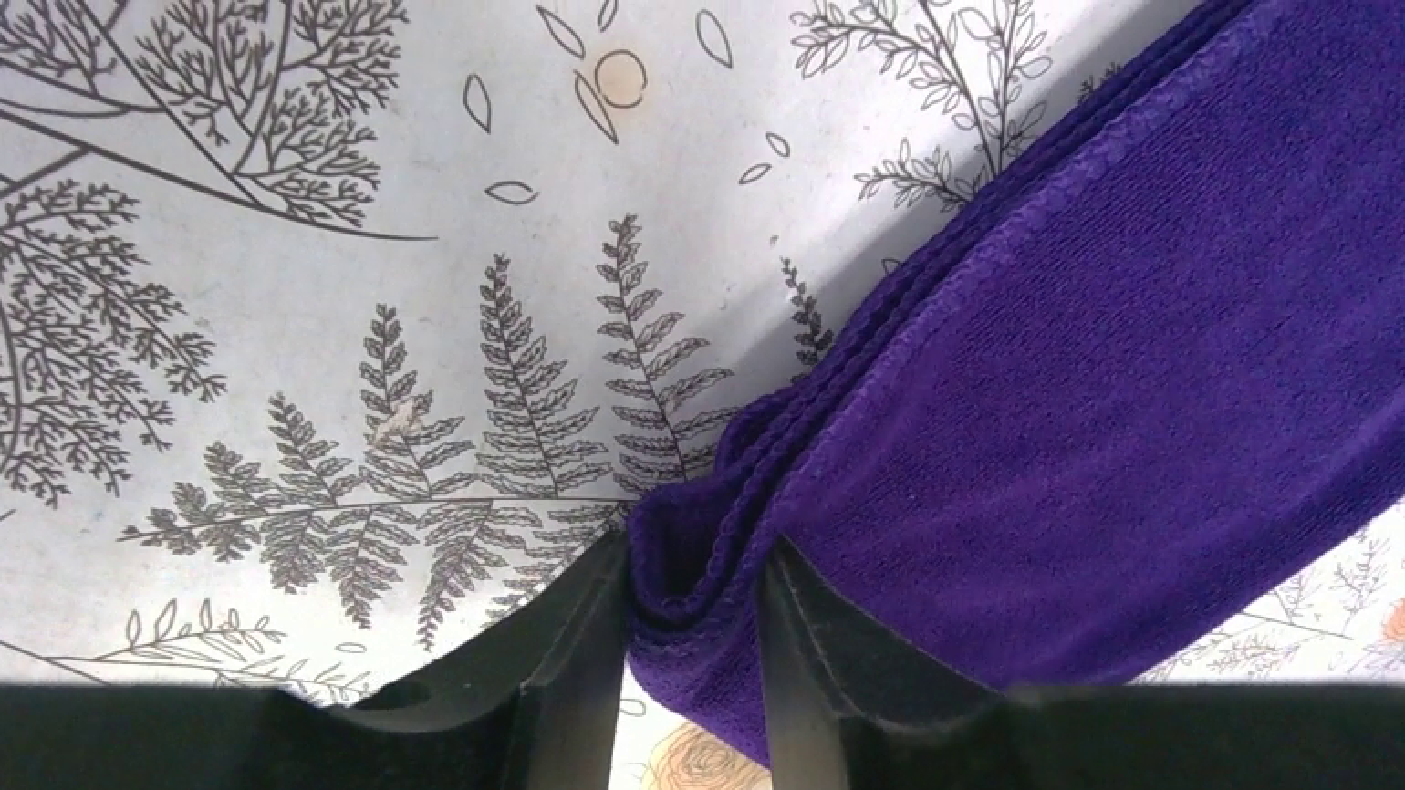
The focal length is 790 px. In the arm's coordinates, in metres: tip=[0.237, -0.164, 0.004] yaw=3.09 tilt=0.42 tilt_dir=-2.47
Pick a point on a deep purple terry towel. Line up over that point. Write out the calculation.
Deep purple terry towel: at (1143, 384)
Going straight down, the gripper lands at: (690, 548)
Error right in the image: about 0.095 m
Error up in the image: about 0.021 m
Image right, in the arm's axes = (cos(yaw), sin(yaw)) = (cos(3.09), sin(3.09)) = (-0.999, 0.052)
Image up, in the arm's axes = (-sin(yaw), cos(yaw)) = (-0.052, -0.999)
Move = error right * image right + error up * image up = 0.095 * (-0.999, 0.052) + 0.021 * (-0.052, -0.999) = (-0.096, -0.016) m
Goal = tip + move = (0.237, -0.164) + (-0.096, -0.016) = (0.141, -0.180) m
Distance to move = sqrt((-0.096)^2 + (-0.016)^2) = 0.097 m
Lined up to begin with (within 0.02 m)? 0.097 >= 0.02, so no
